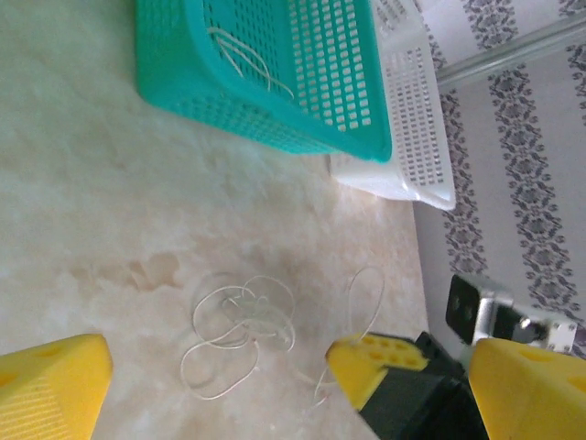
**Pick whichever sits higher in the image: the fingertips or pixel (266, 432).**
the fingertips

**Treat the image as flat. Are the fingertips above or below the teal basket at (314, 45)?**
below

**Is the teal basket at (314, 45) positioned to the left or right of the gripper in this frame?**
right

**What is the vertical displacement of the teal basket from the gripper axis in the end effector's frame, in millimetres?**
74 millimeters up

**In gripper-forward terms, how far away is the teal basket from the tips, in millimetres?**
roughly 398 millimeters

